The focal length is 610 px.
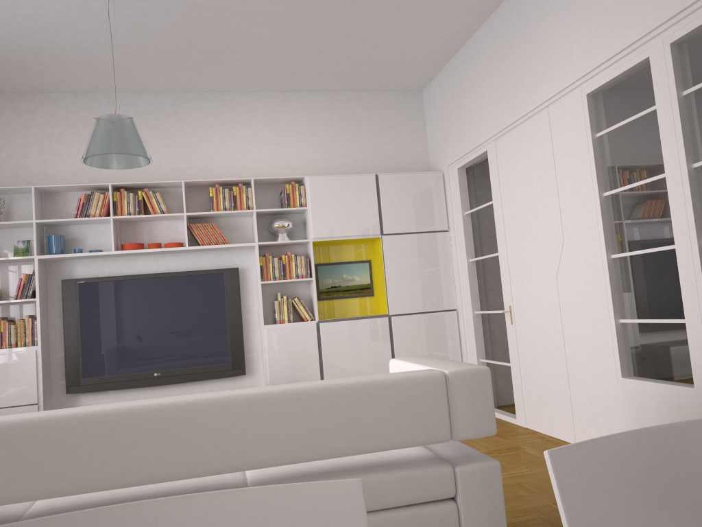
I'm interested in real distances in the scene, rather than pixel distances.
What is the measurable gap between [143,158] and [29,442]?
9.06ft

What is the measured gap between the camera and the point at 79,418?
6.51ft

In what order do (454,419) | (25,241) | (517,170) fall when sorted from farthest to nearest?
(25,241), (517,170), (454,419)

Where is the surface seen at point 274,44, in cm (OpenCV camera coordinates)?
(-68, -184, 543)

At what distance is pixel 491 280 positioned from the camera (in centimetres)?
630

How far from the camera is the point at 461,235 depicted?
6105 millimetres

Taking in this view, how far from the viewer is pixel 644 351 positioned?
12.1 feet

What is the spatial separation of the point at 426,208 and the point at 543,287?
1998 millimetres

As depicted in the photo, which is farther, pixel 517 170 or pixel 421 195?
pixel 421 195

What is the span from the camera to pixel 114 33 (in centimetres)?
497

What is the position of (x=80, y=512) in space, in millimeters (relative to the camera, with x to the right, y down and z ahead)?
(-287, 278, 645)

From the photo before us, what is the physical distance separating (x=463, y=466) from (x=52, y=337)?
4780 mm

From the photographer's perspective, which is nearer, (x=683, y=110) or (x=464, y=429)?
(x=464, y=429)

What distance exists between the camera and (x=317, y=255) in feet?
21.0

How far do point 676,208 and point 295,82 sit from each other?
163 inches

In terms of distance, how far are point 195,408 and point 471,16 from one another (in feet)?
14.2

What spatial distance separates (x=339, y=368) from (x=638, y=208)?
3.32 metres

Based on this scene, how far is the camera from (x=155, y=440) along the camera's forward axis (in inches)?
79.7

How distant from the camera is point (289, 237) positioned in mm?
6353

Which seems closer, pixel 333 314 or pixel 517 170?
pixel 517 170

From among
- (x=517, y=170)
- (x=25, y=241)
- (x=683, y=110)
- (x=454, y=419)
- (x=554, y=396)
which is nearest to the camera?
(x=454, y=419)

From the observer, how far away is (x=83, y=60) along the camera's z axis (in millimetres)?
5399

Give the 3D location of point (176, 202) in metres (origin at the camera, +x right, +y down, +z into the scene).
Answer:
(-1.76, -0.49, 6.14)
